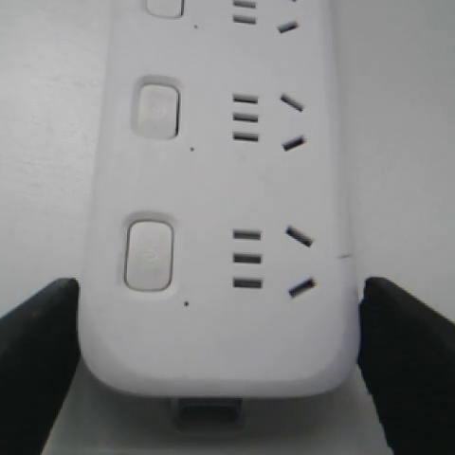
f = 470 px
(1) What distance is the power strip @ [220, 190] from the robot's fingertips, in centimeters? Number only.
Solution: 4
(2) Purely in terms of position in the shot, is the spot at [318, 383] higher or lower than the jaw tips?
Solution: lower
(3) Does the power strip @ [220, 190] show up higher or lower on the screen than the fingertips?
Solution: higher
